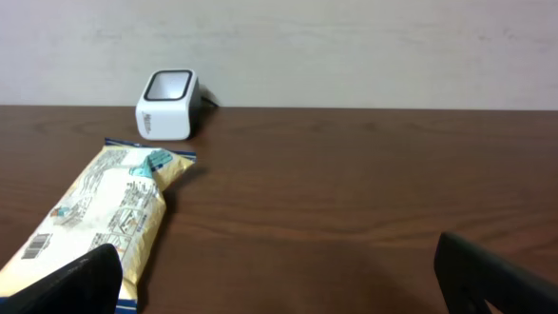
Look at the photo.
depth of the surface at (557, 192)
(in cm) It's 37.5 cm away.
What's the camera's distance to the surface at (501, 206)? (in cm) About 35.5 cm from the camera.
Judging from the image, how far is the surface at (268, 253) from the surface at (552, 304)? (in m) Estimated: 0.262 m.
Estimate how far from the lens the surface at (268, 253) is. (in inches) About 12.0 in from the camera.
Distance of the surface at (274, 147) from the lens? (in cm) 47.9 cm or so.
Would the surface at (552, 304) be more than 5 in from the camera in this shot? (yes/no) no
